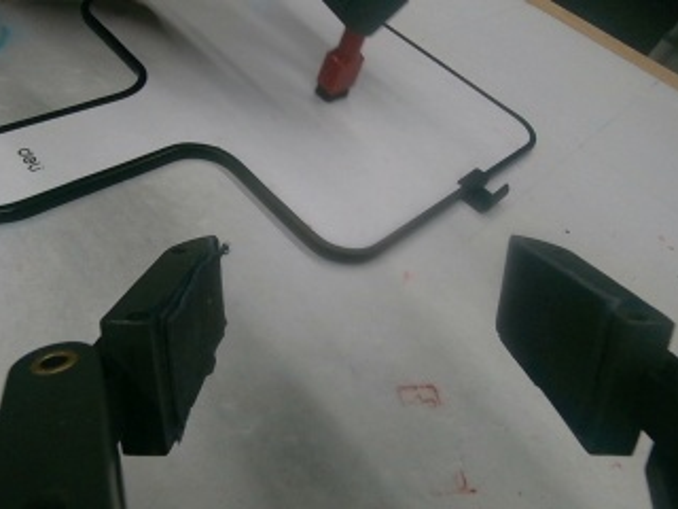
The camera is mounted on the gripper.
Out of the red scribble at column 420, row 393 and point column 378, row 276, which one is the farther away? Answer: Point column 378, row 276
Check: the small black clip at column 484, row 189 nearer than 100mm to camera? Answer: No
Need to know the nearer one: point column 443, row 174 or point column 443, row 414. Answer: Point column 443, row 414
